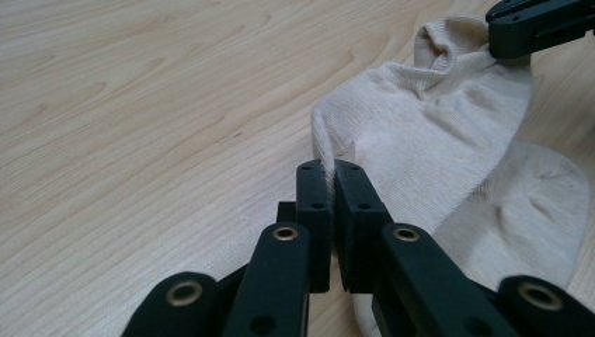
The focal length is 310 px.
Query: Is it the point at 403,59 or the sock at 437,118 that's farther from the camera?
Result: the point at 403,59
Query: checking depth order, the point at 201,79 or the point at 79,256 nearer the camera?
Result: the point at 79,256
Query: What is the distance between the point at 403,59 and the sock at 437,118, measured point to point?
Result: 135 mm
